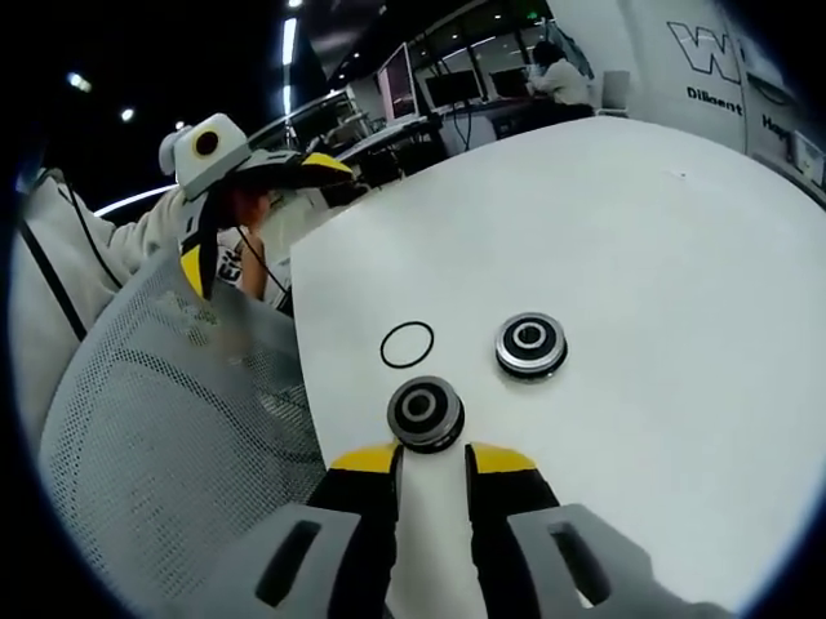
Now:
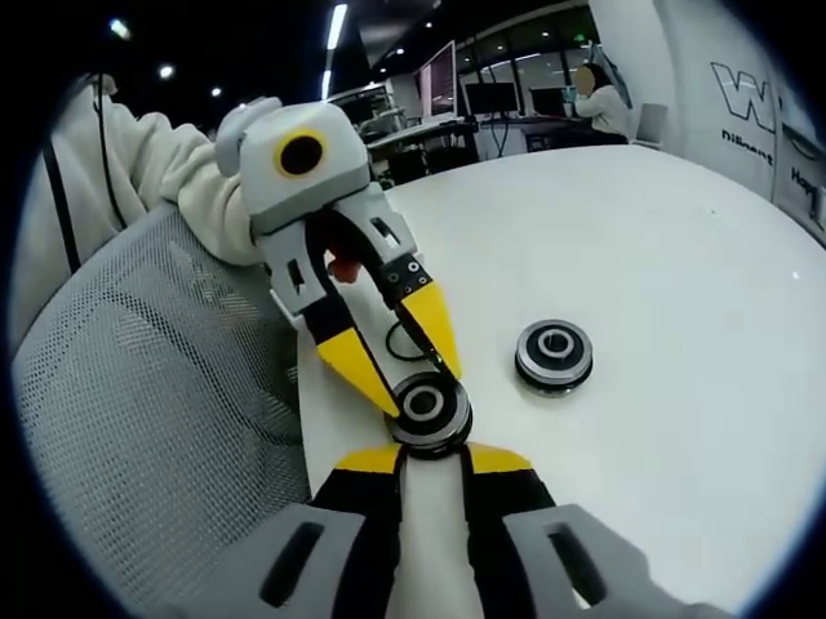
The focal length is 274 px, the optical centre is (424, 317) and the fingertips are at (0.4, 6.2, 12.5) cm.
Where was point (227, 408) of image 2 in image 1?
[246, 438]
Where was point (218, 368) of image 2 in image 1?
[231, 403]
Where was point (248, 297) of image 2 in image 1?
[248, 329]
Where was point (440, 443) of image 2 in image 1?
[435, 439]
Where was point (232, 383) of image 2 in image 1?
[246, 415]
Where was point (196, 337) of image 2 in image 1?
[206, 378]
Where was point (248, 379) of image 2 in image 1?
[261, 409]
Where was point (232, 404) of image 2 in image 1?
[250, 434]
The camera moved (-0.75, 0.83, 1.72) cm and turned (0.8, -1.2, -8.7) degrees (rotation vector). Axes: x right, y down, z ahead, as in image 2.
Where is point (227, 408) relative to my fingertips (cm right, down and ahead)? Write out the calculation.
Match in image 1: (246, 438)
Lens distortion: too large to triangulate
Depth: about 14.3 cm
Right of the camera: about -13.4 cm
Down from the camera: about 6.2 cm
From the fingertips = (right, down, depth) - fingertips = (-13.4, 6.2, 14.3) - (0.4, 6.2, 12.5) = (-13.8, 0.0, 1.8) cm
If I closed now, would that point be between the fingertips? no
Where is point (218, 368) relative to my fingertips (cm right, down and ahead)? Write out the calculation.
Match in image 1: (231, 403)
Lens distortion: too large to triangulate
Depth: about 15.3 cm
Right of the camera: about -14.8 cm
Down from the camera: about 3.7 cm
From the fingertips = (right, down, depth) - fingertips = (-14.8, 3.7, 15.3) - (0.4, 6.2, 12.5) = (-15.2, -2.5, 2.8) cm
If I closed now, would that point be between the fingertips? no
